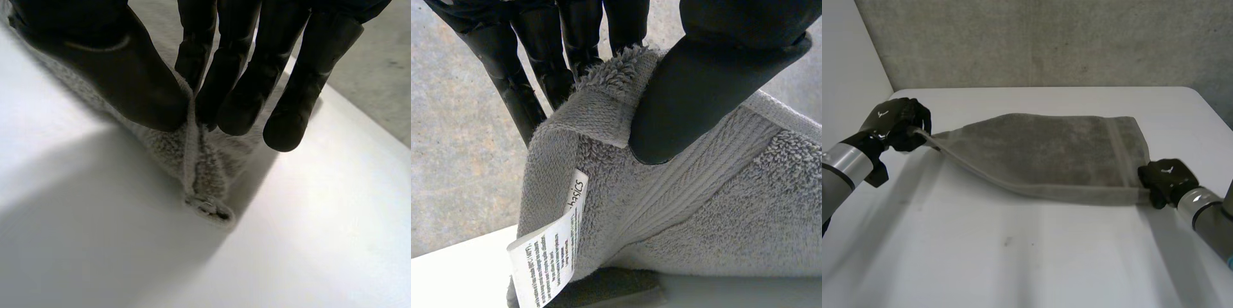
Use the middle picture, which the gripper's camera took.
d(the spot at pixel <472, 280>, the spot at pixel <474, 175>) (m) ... 0.224
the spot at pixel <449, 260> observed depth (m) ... 0.481
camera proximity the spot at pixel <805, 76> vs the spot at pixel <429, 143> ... spot at pixel <429, 143>
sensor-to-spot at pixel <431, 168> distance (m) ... 0.515
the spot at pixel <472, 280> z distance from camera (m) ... 0.417
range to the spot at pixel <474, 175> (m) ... 0.550
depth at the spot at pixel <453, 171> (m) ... 0.532
